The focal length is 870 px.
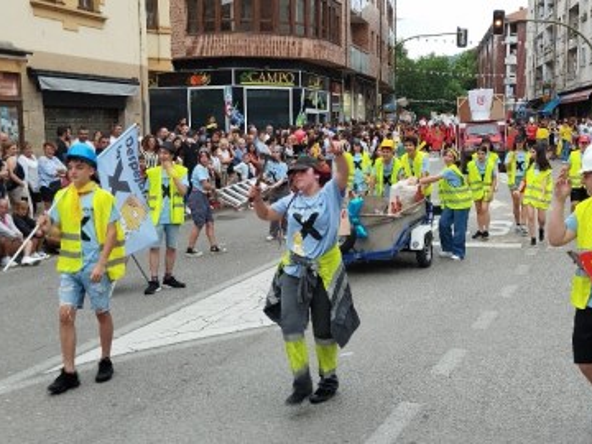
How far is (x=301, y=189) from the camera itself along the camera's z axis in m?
5.66

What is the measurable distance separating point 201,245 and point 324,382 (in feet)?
27.3

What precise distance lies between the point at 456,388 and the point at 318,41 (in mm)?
32498

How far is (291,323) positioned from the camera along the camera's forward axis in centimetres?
553

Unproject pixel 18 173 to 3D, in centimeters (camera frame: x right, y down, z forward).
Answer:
(-444, -78, 1437)

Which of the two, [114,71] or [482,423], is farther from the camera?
[114,71]

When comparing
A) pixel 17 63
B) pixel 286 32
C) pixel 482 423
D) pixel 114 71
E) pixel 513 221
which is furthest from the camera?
pixel 286 32

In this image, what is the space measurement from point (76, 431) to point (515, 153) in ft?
34.7

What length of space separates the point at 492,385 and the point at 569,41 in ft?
186

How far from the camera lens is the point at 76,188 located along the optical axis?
6296 mm

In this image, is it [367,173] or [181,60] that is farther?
[181,60]

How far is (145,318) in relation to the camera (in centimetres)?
850

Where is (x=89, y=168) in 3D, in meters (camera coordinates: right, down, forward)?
(-1.45, -0.38, 6.26)

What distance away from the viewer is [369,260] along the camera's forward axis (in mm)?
10751

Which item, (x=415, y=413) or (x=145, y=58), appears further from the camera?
(x=145, y=58)

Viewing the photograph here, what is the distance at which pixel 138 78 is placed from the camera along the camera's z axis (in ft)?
77.5

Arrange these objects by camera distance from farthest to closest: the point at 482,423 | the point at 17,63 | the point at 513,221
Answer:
the point at 17,63 > the point at 513,221 > the point at 482,423

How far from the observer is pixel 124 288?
1017cm

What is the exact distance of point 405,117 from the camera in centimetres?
5318

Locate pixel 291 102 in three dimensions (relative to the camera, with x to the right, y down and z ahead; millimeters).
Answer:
(-163, -5022, 36617)

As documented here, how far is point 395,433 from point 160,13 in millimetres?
22319

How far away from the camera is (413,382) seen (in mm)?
5968

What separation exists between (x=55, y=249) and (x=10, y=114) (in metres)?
6.37
